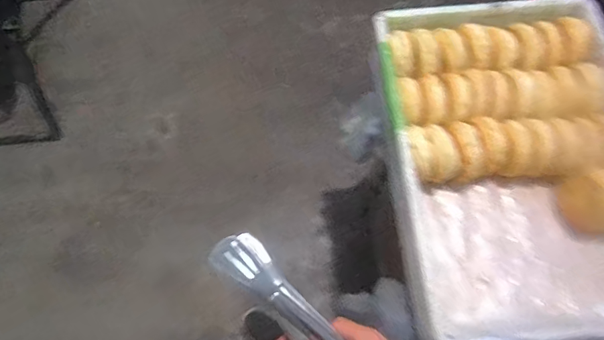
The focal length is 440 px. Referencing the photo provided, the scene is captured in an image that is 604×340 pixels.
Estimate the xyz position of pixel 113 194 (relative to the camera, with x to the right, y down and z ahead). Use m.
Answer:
(-0.770, 0.101, 1.807)

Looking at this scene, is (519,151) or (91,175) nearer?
(519,151)

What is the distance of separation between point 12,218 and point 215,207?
0.790 m

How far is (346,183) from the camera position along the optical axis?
6.132 ft

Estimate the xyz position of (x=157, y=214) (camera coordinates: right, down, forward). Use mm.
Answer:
(-612, 187, 1869)

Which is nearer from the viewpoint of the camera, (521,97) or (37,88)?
(521,97)

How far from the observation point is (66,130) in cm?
184.8

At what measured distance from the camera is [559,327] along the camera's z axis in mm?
725

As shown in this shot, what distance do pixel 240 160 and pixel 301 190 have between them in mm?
300

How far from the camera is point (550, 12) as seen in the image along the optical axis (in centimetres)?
86.1

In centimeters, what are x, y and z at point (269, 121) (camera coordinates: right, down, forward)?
(-14.4, -21.0, 193.8)

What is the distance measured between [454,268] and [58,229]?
1.559m

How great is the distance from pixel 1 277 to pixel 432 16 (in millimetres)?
1757

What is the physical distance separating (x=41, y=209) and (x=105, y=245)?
1.019 feet

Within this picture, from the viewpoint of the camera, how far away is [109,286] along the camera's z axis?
1.682 meters

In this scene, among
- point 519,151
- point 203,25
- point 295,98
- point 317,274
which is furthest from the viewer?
point 203,25

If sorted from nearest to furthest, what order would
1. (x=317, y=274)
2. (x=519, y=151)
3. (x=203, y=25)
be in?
(x=519, y=151) < (x=317, y=274) < (x=203, y=25)

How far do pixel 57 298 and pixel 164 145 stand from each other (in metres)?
0.716

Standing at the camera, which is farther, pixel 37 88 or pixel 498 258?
pixel 37 88

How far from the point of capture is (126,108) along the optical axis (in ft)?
6.203

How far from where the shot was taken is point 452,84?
2.691ft

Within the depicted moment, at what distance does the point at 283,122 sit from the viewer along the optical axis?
6.327ft

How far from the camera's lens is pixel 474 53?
0.839 metres
